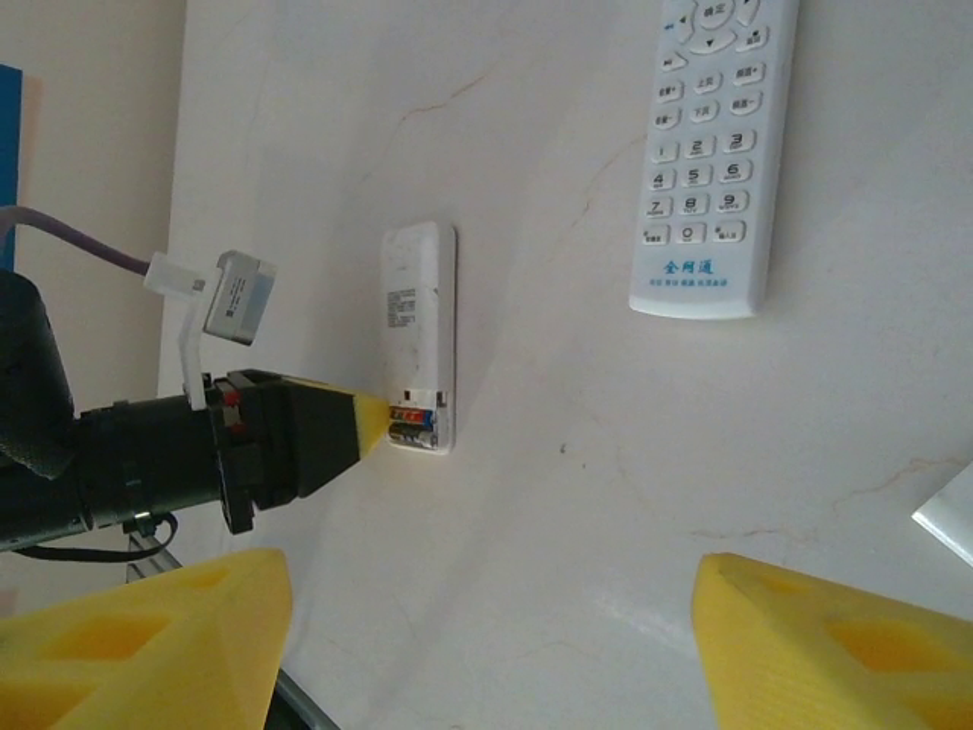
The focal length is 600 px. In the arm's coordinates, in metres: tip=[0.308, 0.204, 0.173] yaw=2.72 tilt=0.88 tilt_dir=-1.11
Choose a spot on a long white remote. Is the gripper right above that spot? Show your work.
Long white remote: at (724, 52)
Going straight down, the gripper lands at: (798, 478)
Error right in the image ≈ -0.015 m
Error up in the image ≈ 0.151 m
Image right, in the arm's axes = (cos(yaw), sin(yaw)) = (cos(2.72), sin(2.72)) = (-0.912, 0.409)
Image up, in the arm's axes = (-sin(yaw), cos(yaw)) = (-0.409, -0.912)
Move = error right × image right + error up × image up = -0.015 × (-0.912, 0.409) + 0.151 × (-0.409, -0.912) = (-0.048, -0.144) m
New position = tip + move = (0.308, 0.204) + (-0.048, -0.144) = (0.260, 0.060) m
Distance to move = √((-0.048)² + (-0.144)²) = 0.152 m
Lined up (within 0.02 m)? 0.152 ≥ 0.02, so no
